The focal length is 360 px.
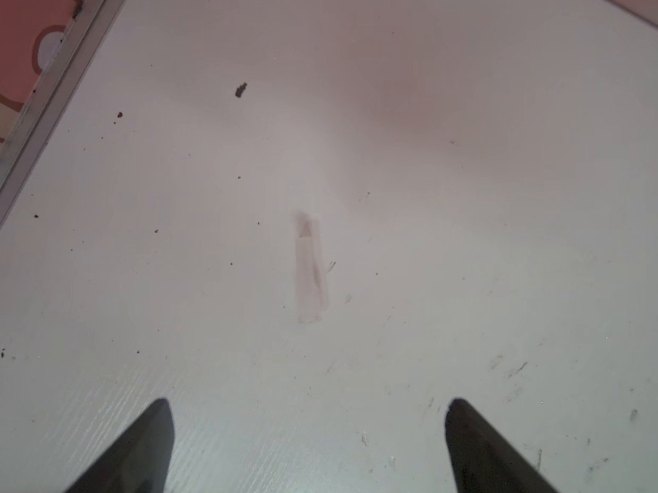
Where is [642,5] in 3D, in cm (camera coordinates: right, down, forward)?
(16.7, -12.2, 19.4)

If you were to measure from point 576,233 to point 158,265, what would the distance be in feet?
0.717

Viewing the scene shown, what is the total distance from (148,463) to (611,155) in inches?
9.13

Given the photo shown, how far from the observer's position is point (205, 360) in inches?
7.51

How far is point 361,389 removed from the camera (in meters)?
0.192

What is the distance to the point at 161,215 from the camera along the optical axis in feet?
0.617

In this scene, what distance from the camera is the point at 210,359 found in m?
0.191

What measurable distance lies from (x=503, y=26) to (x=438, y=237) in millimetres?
109

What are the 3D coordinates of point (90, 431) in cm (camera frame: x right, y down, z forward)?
(-13.0, 9.3, 19.2)

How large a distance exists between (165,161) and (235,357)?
0.106 metres

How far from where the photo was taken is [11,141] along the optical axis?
232 millimetres

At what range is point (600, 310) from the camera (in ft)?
0.628

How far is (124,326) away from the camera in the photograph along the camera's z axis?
19.0 cm

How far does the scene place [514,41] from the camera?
0.613ft

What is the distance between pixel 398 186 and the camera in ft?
0.618

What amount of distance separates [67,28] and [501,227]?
0.303 metres

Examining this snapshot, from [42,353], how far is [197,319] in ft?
0.291

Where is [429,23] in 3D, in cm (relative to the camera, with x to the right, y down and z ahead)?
(5.3, -11.2, 18.6)
